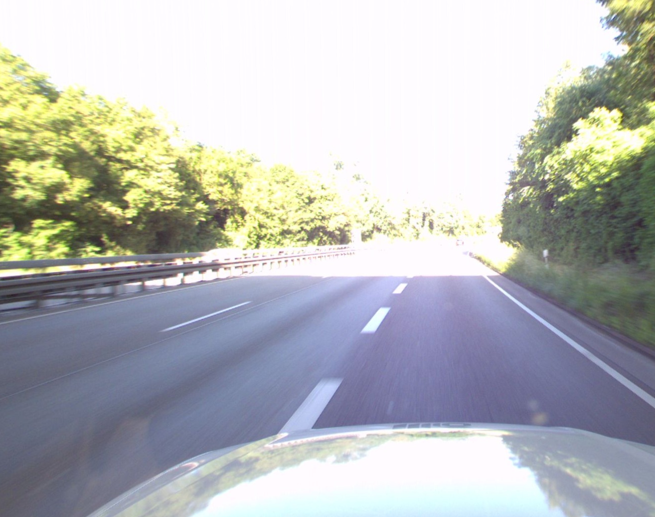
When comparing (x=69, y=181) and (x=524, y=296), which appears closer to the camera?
(x=524, y=296)

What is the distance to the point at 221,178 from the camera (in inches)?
2464

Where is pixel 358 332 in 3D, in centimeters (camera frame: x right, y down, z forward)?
(60, 123, 837)

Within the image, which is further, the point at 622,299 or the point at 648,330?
the point at 622,299

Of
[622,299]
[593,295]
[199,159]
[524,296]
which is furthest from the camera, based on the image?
[199,159]

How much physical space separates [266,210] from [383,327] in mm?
66015

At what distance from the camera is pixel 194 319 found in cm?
1049

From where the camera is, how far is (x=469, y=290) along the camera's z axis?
13.9m

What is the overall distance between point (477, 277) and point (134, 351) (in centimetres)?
1409

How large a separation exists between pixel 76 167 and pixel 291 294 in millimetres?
30043

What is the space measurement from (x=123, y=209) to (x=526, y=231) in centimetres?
3316

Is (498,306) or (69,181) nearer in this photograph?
(498,306)

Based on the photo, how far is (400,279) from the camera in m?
18.7

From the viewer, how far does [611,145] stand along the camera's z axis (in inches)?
607

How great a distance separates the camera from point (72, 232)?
40.5 meters

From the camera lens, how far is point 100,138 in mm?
41545

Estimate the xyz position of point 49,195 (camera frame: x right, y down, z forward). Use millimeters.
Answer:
(-20014, -4784, 41099)

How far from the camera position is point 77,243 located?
41.6m

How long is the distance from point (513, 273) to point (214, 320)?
1137 centimetres

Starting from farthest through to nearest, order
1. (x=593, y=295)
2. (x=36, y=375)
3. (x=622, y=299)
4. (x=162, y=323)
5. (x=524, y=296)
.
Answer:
(x=524, y=296)
(x=162, y=323)
(x=593, y=295)
(x=622, y=299)
(x=36, y=375)

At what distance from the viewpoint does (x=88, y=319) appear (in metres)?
10.8

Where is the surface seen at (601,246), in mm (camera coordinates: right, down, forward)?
(10820, -450, 17485)

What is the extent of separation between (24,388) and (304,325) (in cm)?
425
